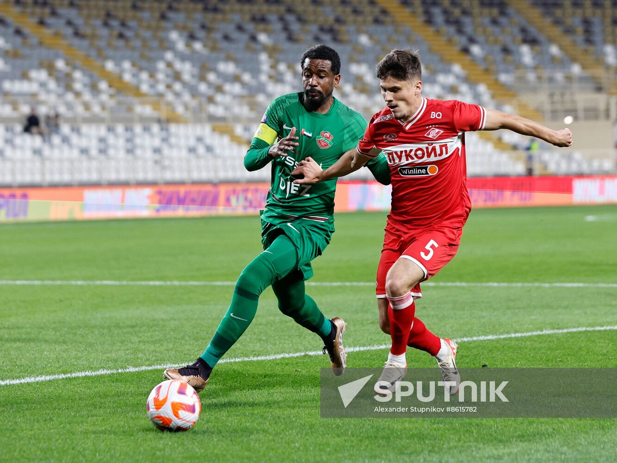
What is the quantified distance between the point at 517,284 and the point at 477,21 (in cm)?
5597

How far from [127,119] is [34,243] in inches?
944

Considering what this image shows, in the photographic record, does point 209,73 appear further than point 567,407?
Yes

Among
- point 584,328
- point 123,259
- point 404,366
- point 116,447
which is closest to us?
point 116,447

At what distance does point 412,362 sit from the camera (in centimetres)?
1143

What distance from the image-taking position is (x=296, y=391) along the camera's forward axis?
383 inches

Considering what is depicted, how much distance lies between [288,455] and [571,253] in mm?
19829

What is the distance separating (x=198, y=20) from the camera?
66.3m

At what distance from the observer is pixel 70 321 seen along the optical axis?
15539mm

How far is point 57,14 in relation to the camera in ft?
204

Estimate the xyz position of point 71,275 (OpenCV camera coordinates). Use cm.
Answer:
(-318, 59, 2295)

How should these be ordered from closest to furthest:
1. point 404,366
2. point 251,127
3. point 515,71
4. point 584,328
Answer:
point 404,366 → point 584,328 → point 251,127 → point 515,71

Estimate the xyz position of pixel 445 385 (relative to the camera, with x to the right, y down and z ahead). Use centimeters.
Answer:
(78, 87, 966)

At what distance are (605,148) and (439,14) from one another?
10681mm

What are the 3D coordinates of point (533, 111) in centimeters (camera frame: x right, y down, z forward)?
(893, -474, 6762)

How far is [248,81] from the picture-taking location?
63.3m

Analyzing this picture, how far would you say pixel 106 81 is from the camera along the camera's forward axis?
5913 cm

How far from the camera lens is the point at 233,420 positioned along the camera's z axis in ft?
27.7

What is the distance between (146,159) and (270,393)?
132 ft

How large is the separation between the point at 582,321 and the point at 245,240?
17981 mm

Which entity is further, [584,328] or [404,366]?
[584,328]

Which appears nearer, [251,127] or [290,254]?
[290,254]

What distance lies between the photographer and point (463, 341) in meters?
12.9
